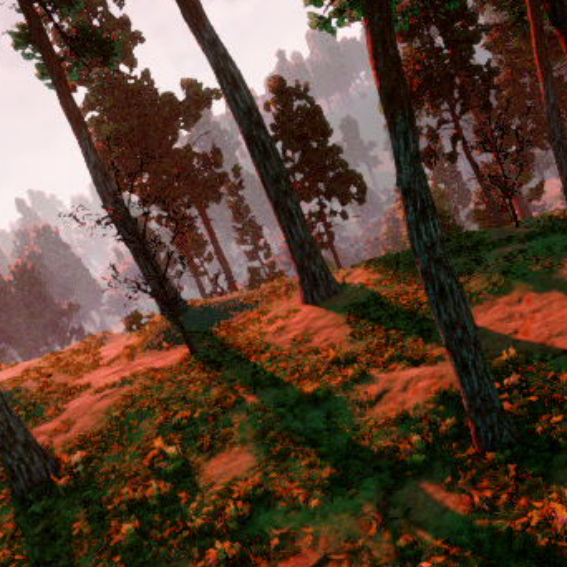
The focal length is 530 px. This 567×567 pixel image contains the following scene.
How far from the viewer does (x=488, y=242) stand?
75.2 ft

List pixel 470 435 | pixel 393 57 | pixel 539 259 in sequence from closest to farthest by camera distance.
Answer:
1. pixel 393 57
2. pixel 470 435
3. pixel 539 259

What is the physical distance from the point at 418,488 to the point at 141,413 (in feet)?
26.9

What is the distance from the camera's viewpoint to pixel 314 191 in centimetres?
4684

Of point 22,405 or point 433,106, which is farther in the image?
point 433,106

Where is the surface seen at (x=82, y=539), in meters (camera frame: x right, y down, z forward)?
(-4.15, 5.33, 11.09)

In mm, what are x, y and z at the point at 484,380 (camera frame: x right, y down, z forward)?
(3557, 1711, 9120)

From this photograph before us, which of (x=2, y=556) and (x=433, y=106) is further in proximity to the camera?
(x=433, y=106)

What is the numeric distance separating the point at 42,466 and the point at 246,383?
535 cm

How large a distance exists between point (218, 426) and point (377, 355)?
479 centimetres

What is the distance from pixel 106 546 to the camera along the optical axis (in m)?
10.7

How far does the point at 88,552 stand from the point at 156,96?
5357 cm

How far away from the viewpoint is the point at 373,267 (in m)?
21.6

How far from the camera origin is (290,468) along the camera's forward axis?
36.0ft

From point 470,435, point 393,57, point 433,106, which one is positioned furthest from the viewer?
point 433,106

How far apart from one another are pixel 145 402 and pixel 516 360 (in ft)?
32.2

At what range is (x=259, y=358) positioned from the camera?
1636 cm

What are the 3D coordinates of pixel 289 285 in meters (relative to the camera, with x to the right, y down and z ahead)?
(0.31, 0.14, 22.89)

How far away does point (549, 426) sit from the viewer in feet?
31.0

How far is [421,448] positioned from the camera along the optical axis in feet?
32.6

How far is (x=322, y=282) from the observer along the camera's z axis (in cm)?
1985

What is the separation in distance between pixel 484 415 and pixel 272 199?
40.1 ft
